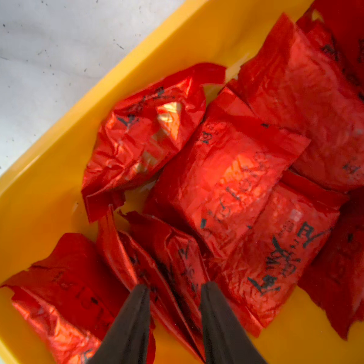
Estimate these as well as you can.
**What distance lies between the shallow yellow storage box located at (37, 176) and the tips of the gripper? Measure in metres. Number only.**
0.080

